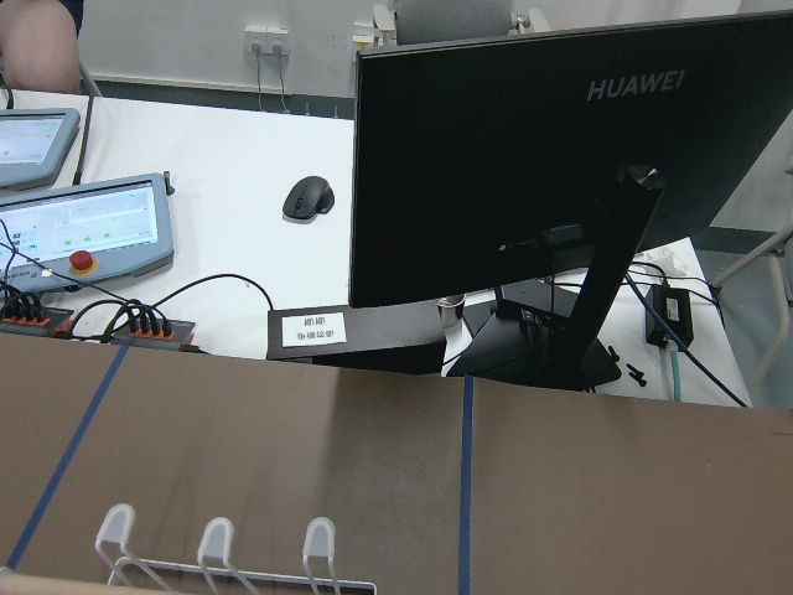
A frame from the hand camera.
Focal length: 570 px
Flicking between left and right images of a stereo camera here, which would appear to jump more: the mouse or the black monitor? Answer: the black monitor
Which way, right or left, would the mouse travel in the picture if someone kicked it straight at the black monitor? Answer: right
If a person looks straight into the lens, is the black monitor on their right side relative to the mouse? Answer: no
If a fog effect that thickens with distance were added to this image, which of the mouse or the black monitor would look more washed out? Answer: the mouse
